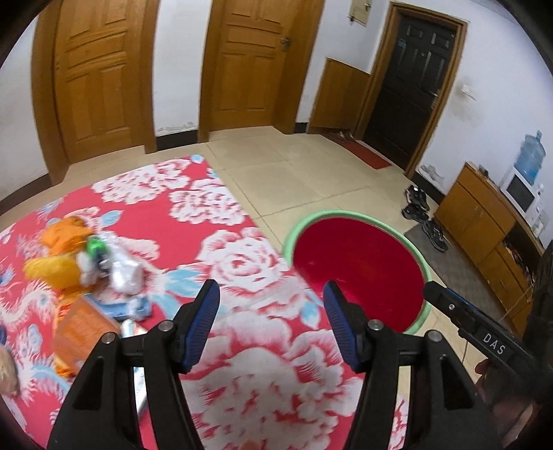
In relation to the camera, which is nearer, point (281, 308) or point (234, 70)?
point (281, 308)

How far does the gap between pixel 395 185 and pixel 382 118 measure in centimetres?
103.0

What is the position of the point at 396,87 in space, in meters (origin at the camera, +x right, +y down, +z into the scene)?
(1.419, -1.629, 1.740)

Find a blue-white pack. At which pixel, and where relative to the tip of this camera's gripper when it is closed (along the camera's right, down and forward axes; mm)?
(128,308), offset (-131, 37, 19)

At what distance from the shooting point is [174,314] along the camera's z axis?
6.73 inches

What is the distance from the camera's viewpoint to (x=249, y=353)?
16.0 cm

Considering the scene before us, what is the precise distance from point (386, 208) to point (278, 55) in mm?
1692

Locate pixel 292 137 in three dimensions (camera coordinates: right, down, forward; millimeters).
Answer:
(183, -913, 1983)

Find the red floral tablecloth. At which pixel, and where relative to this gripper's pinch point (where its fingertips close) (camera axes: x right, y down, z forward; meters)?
[249, 263], offset (-0.026, 0.003, 0.097)

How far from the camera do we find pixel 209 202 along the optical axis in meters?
0.285

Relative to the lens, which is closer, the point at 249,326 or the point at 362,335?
the point at 362,335

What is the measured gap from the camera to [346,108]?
2.074m

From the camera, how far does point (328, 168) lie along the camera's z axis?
1.640m

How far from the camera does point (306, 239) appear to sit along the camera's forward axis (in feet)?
1.141

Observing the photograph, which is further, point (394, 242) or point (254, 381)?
point (394, 242)

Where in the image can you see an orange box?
(83, 329)

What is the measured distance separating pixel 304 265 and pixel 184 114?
1.513 metres

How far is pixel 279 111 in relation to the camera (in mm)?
1963

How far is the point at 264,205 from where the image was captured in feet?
3.874

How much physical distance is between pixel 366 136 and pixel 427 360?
2874mm
